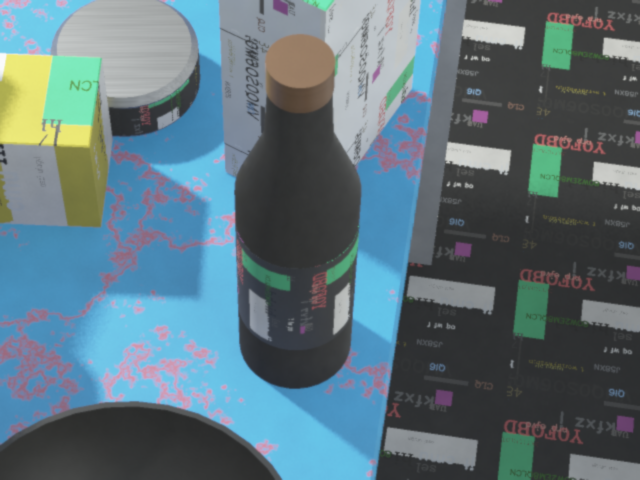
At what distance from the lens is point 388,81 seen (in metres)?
0.988

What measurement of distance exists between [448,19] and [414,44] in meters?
0.728

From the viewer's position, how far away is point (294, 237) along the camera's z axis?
0.808m

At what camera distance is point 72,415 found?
2.829 feet

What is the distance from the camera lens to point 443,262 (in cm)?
207.8

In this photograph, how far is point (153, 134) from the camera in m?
1.016

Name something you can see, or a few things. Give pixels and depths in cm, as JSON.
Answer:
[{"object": "can", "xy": [136, 60], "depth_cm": 100.1}]

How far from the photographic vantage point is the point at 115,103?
0.986m

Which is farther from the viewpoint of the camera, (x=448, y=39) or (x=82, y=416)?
(x=448, y=39)

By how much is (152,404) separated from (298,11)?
20.6cm

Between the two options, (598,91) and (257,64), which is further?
(598,91)

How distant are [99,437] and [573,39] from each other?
4.976 feet

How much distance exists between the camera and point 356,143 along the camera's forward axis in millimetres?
986

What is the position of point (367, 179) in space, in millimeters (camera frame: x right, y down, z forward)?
(27, -34, 1001)

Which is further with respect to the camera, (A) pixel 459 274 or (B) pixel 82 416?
(A) pixel 459 274

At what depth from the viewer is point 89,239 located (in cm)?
97.3

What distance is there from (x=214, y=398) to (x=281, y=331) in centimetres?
6.7

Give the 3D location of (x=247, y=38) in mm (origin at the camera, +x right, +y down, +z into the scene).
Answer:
(-37, -102, 892)
